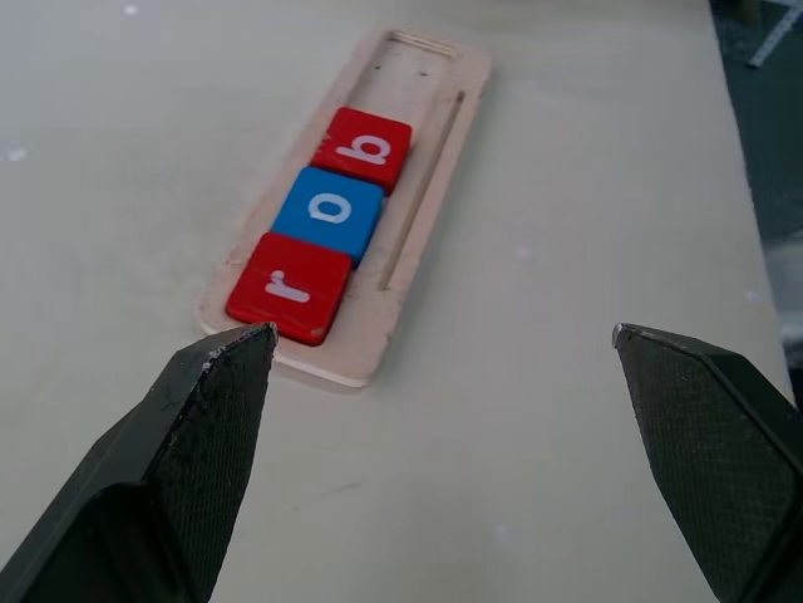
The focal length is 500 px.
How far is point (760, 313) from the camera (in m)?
0.181
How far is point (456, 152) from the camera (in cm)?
19.7
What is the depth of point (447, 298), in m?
0.171
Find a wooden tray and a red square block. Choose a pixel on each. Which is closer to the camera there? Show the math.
Wooden tray: at (417, 81), depth ~ 21.8 cm
Red square block: at (364, 147), depth ~ 18.7 cm
Compare the depths: 18.7 < 21.8
Closer: red square block
